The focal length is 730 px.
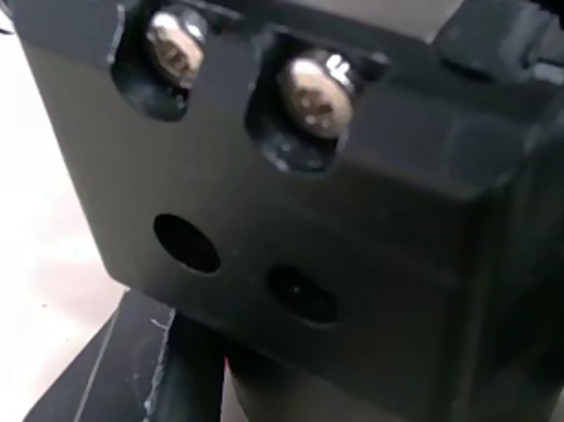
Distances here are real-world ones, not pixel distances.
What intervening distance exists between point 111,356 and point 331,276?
0.03 meters

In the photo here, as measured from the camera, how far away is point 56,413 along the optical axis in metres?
0.06

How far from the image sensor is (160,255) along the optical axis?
0.07m

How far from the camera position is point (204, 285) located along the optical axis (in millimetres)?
63

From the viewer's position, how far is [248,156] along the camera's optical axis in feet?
0.17

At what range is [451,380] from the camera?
2.11 inches

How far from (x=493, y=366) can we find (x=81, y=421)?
35 mm

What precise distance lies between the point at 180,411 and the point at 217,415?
0.01 metres

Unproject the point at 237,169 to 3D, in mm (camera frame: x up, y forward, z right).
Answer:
(3, 52, -3)

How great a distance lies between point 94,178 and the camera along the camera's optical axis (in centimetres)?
6.4

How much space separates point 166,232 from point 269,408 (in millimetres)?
26

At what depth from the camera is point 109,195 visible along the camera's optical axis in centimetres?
6.4

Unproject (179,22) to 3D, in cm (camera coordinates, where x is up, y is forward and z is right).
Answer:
(1.3, 5.2, -0.7)

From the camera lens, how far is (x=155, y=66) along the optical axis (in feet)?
0.18

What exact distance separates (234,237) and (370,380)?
16mm

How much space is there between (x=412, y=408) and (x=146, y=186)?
0.093 ft

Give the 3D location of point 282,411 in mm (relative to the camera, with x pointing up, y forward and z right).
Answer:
(-21, 77, 0)

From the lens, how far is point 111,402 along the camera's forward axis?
0.206 ft
